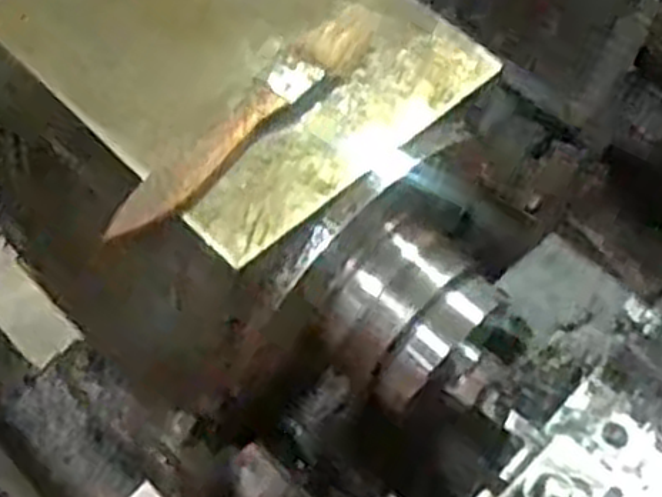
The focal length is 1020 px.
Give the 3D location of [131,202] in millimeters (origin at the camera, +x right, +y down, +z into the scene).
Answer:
(-71, -16, 359)

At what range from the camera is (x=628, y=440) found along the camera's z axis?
0.460 m

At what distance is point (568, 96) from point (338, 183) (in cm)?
28.5

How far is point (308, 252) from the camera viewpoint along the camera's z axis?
387mm

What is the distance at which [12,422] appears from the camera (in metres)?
0.648

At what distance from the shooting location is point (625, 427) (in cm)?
46.2

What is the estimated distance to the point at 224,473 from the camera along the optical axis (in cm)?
51.2

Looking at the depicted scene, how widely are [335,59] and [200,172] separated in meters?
0.079

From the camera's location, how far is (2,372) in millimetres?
656

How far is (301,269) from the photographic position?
1.272ft

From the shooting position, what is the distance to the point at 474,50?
1.430 feet

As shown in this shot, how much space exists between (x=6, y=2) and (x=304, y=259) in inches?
6.60

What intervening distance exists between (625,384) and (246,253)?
0.665 feet

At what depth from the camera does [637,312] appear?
1.543ft

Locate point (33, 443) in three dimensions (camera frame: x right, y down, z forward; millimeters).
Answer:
(-189, 123, 644)

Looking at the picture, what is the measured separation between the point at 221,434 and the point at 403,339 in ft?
0.443

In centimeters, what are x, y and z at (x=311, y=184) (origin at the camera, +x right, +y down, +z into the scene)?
(-0.8, -2.4, 38.7)
